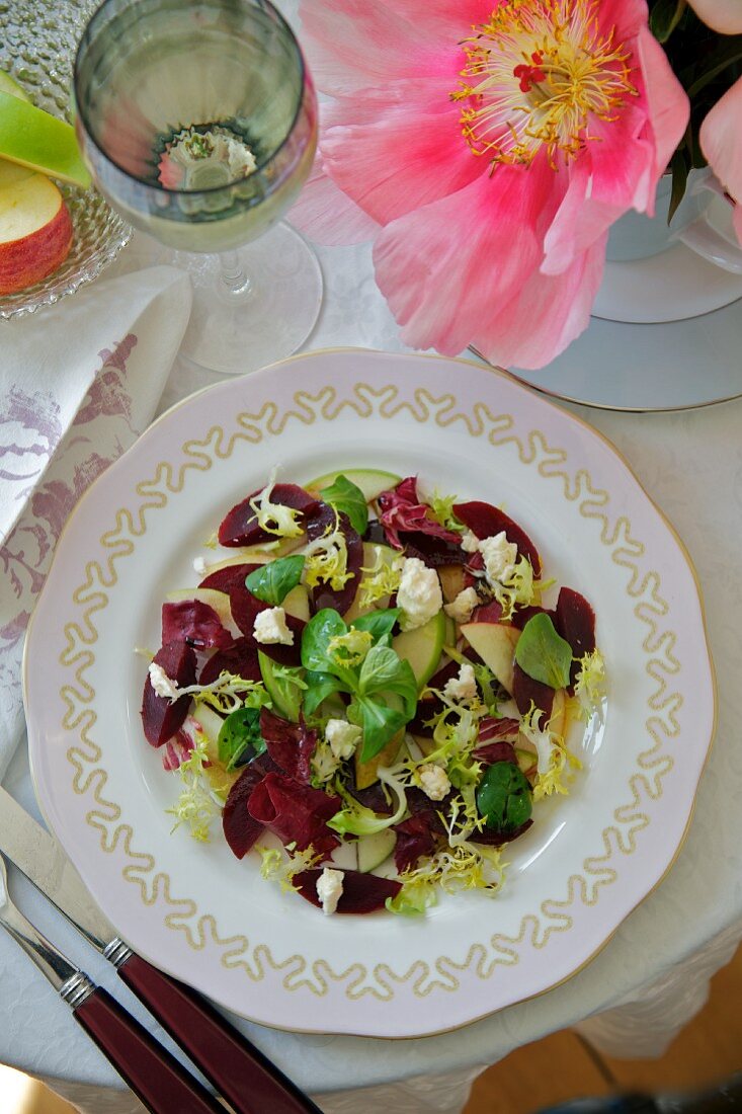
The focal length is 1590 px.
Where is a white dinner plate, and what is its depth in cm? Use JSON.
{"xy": [225, 890], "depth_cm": 60.9}
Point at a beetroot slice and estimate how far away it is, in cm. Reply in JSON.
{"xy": [352, 890], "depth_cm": 60.2}
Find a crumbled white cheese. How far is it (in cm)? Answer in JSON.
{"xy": [418, 593], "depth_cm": 60.6}
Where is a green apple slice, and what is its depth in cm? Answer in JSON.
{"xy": [360, 480], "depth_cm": 64.1}
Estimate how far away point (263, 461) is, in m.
0.65
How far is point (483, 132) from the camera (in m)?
0.51
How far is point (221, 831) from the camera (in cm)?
61.8
